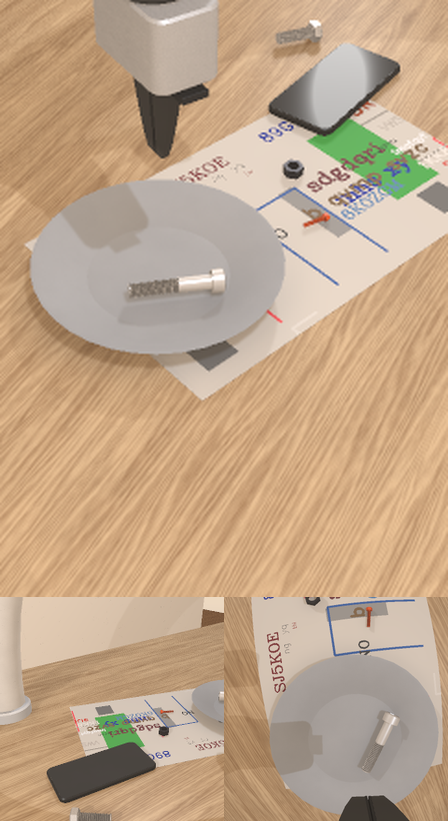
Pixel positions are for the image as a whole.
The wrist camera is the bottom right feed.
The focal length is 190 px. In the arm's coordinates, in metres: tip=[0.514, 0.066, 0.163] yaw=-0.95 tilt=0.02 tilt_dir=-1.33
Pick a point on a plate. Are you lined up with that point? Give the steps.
Plate: pixel (346, 729)
Where the gripper would land: (353, 739)
Gap right in the image ≈ -0.009 m
Gap up in the image ≈ 0.011 m
Image right, in the arm's axes = (cos(yaw), sin(yaw)) = (cos(-0.95), sin(-0.95)) = (0.582, -0.813)
Image up, in the arm's axes = (-sin(yaw), cos(yaw)) = (0.813, 0.582)
Move = gap right · image right + gap up · image up = -0.009 · (0.582, -0.813) + 0.011 · (0.813, 0.582) = (0.004, 0.014) m
New position = tip + move = (0.514, 0.066) + (0.004, 0.014) = (0.518, 0.080) m
Distance to move = √(0.004² + 0.014²) = 0.015 m
Lined up (within 0.02 m)? 0.015 < 0.02, so yes
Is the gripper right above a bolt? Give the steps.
Bolt: pixel (380, 740)
Where the gripper would land: (353, 739)
Gap right in the image ≈ 0.028 m
Gap up in the image ≈ 0.003 m
Image right, in the arm's axes = (cos(yaw), sin(yaw)) = (cos(-0.95), sin(-0.95)) = (0.582, -0.813)
Image up, in the arm's axes = (-sin(yaw), cos(yaw)) = (0.813, 0.582)
Move = gap right · image right + gap up · image up = 0.028 · (0.582, -0.813) + 0.003 · (0.813, 0.582) = (0.019, -0.021) m
New position = tip + move = (0.514, 0.066) + (0.019, -0.021) = (0.533, 0.045) m
Distance to move = √(0.019² + (-0.021)²) = 0.028 m
Lined up (within 0.02 m)? 0.028 ≥ 0.02, so no
